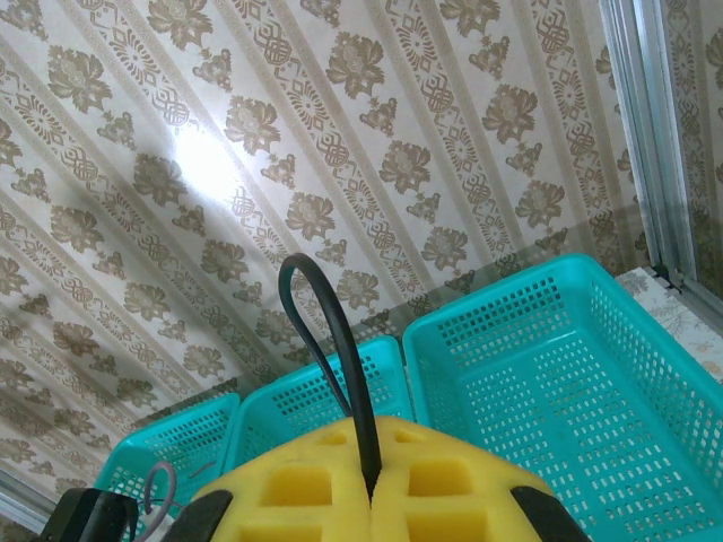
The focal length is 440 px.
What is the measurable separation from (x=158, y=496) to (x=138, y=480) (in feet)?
0.142

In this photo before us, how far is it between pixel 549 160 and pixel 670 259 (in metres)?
0.237

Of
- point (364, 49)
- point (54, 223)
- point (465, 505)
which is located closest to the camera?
point (465, 505)

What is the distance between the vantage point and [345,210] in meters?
0.590

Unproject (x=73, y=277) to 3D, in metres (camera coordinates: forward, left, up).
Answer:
(0.620, 0.413, -0.009)

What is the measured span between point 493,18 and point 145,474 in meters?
0.853

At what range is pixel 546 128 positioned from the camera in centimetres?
54.7

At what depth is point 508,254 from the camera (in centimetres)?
63.8

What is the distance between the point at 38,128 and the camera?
0.514 m

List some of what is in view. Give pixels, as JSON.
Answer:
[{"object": "thin black cable", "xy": [339, 350]}]

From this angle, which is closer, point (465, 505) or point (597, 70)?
point (465, 505)

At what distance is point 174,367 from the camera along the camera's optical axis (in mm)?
715

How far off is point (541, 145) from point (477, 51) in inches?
5.71

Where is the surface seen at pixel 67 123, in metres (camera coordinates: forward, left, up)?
(0.513, 0.350, 0.173)

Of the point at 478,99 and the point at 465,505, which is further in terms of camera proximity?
the point at 478,99

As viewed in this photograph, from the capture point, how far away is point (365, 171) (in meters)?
0.563

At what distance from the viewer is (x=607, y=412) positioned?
496mm

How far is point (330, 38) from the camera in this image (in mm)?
483
